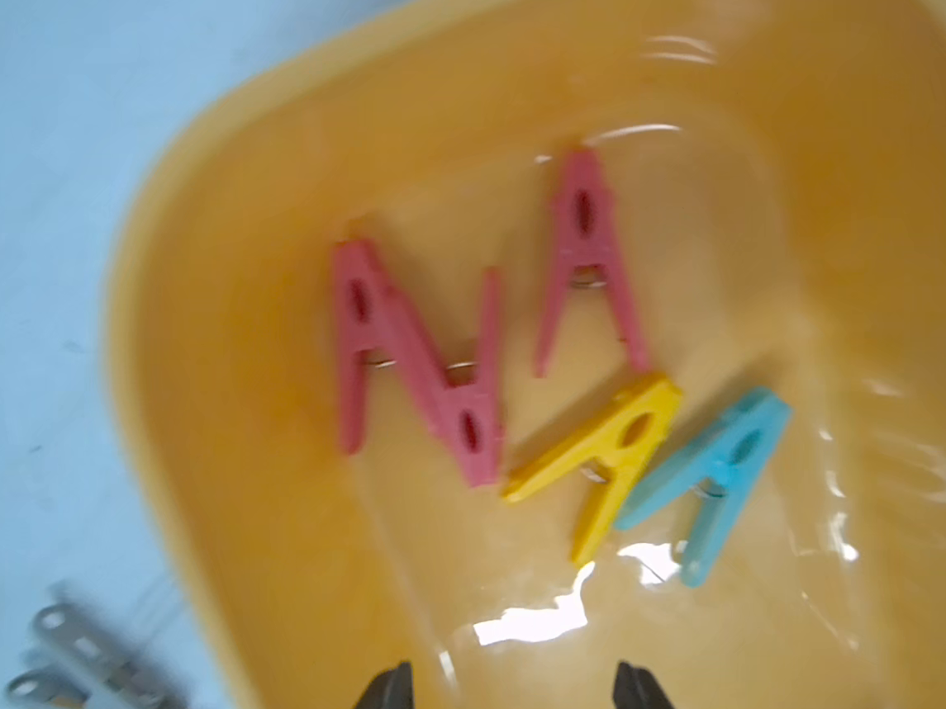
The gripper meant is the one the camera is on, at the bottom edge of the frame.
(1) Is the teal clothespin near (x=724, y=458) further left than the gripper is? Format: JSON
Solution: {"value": false}
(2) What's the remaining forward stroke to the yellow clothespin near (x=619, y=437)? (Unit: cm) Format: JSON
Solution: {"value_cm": 6.8}
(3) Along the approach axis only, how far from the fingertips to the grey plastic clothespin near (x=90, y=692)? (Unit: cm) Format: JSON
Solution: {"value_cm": 5.6}
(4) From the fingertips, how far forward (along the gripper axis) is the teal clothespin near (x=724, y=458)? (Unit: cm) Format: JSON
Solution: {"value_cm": 6.5}
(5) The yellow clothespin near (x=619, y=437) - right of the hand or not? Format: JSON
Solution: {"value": true}
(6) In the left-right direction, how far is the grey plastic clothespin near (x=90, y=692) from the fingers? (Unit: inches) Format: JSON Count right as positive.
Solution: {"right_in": -5.5}
